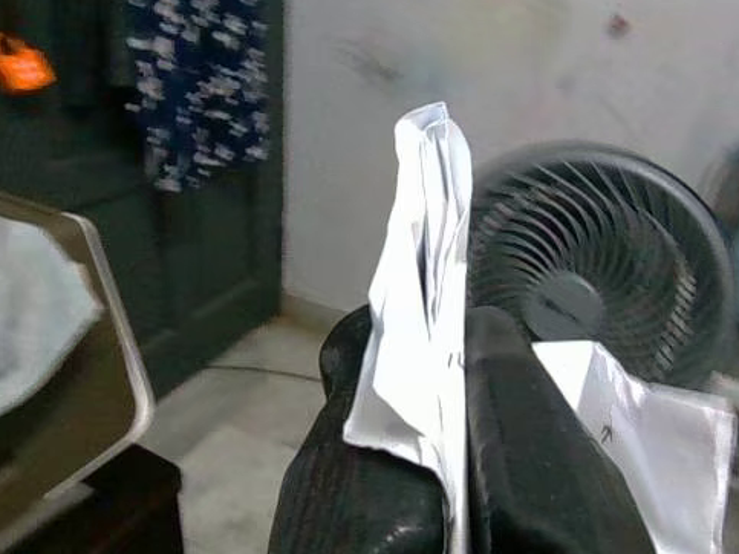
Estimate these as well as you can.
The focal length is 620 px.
The depth of the crumpled white paper @ x=418, y=280 is 7.4 cm.
Weighing pixel x=202, y=173 against pixel x=377, y=303 for camera distance, the nearer is pixel x=377, y=303.
The z-distance from the camera to pixel x=718, y=253 is 46.6 cm.
Measured from the camera, the farther of pixel x=599, y=290 and pixel x=473, y=421 is pixel x=599, y=290.
Between pixel x=617, y=372 and pixel x=519, y=423, the one closer to the camera is pixel x=519, y=423.
The distance separating pixel x=718, y=253 and the crumpled white paper @ x=418, y=280 is roughly 47.1 cm.
